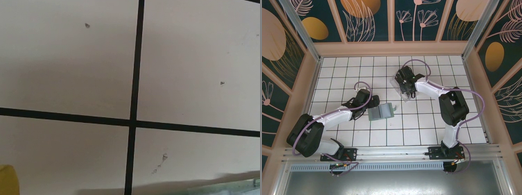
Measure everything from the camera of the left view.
depth to point (99, 179) = 0.151 metres
shallower of point (249, 117) and point (10, 153) = point (10, 153)
point (146, 67) ↔ point (122, 142) distance = 0.047 metres
depth of point (122, 142) = 0.158 metres
